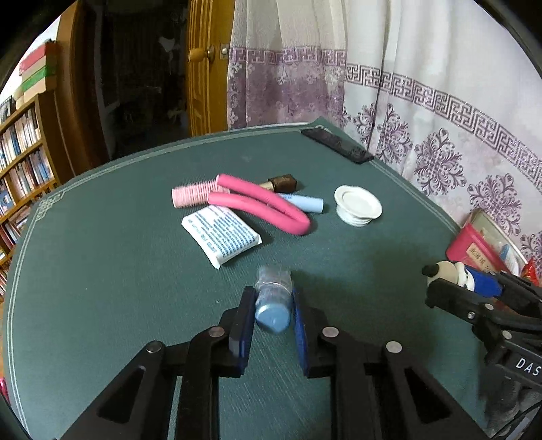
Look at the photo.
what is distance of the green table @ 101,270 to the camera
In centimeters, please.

Around 16.8 centimeters.

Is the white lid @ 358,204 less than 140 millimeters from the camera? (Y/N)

N

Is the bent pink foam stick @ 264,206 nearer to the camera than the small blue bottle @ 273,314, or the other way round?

Pretty sure it's the small blue bottle.

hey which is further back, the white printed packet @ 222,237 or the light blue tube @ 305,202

I'd go with the light blue tube.

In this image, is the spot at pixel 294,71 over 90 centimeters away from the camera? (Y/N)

N

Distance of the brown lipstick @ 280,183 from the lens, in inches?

Somewhere near 10.4 inches.

